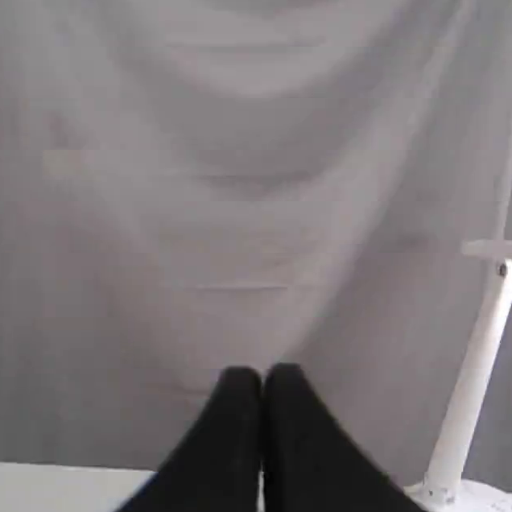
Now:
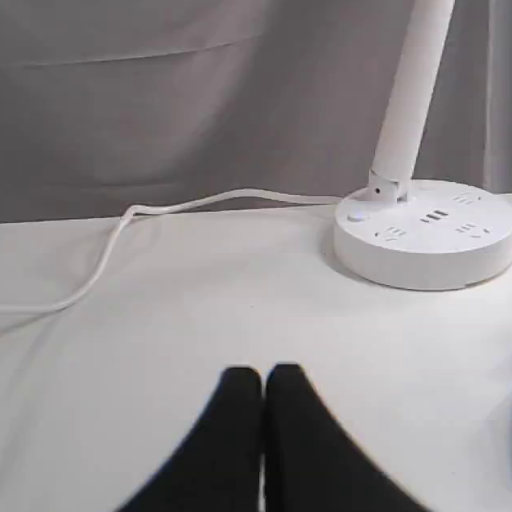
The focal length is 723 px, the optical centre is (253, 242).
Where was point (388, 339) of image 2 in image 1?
out of view
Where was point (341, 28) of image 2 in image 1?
[413, 285]
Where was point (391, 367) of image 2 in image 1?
out of view
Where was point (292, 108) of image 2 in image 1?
[365, 345]
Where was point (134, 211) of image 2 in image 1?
hidden
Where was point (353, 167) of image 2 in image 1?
[415, 404]
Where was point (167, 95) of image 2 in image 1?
[257, 320]
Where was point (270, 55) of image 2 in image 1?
[350, 298]
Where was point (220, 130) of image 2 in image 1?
[300, 355]
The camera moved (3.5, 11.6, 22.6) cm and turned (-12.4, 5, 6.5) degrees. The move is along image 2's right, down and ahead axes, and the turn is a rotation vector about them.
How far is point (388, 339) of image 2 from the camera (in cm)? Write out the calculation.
Match in image 1: out of view, so can't triangulate
Estimated depth ≈ 48.8 cm
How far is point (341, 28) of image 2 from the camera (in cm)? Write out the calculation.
Match in image 1: (413, 285)
Lens distortion: small
With the camera's turn undone = (413, 285) rotated by (12.4, -5, -6.5) degrees = (344, 113)
Shift in y = 113 - 28 = 85 px
Pixels from centre = 113 - 242 = -129 px
Depth = (focal length * move down - pixels from centre * move ahead) / shift = (723 * 11.6 - (-129) * 22.6) / 85 = (8386.8 - (-2915.4)) / 85 = 11302.2 / 85 = 133.0 cm
